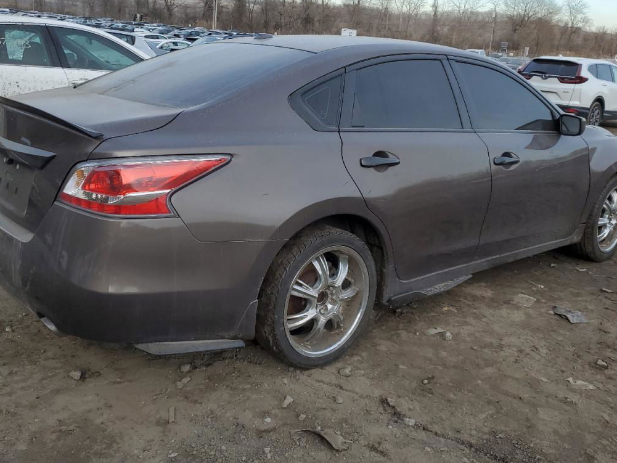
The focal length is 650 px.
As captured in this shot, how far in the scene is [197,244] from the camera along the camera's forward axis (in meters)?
2.62

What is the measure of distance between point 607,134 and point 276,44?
116 inches

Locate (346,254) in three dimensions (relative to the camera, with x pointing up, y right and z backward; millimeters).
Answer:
(-113, 190, -3228)

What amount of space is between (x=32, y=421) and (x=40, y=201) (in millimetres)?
910

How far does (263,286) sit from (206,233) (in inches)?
17.6

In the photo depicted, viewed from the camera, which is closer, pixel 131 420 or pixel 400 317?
pixel 131 420

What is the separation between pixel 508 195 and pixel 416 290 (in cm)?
89

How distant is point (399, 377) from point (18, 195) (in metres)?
1.98

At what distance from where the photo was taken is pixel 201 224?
261 cm

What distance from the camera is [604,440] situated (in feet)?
9.41

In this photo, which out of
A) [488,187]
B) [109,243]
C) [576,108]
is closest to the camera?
[109,243]

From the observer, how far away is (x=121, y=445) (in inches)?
103

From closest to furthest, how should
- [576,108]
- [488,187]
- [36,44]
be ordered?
[488,187] → [36,44] → [576,108]

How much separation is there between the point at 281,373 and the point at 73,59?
14.7 ft

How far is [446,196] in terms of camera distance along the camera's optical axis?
11.6 ft

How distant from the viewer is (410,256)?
3507 mm

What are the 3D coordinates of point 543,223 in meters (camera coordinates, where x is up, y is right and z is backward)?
(0.05, 1.59, -4.39)

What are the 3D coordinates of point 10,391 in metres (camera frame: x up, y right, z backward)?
(-0.71, -1.33, -2.92)

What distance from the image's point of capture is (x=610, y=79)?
15237 millimetres

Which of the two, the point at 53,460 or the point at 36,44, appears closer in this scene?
the point at 53,460

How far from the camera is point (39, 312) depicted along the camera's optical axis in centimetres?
273

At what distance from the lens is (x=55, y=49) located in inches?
245

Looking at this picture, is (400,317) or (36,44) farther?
(36,44)
